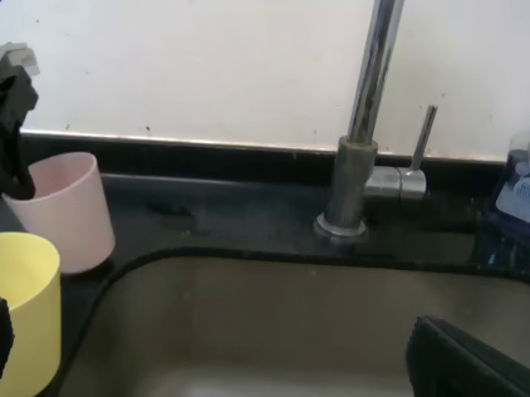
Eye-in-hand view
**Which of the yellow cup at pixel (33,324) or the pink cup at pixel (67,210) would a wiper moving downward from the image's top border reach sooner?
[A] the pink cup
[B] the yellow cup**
[A] the pink cup

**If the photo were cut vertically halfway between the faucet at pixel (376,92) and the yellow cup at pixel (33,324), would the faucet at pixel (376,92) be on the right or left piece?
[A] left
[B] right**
[B] right

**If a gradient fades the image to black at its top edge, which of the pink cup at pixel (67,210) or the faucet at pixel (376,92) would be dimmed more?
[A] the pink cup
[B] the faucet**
[B] the faucet

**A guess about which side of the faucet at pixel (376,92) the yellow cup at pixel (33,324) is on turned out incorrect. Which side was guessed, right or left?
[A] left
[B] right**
[B] right

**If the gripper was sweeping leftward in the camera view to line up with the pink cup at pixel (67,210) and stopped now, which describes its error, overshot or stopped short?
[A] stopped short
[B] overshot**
[A] stopped short

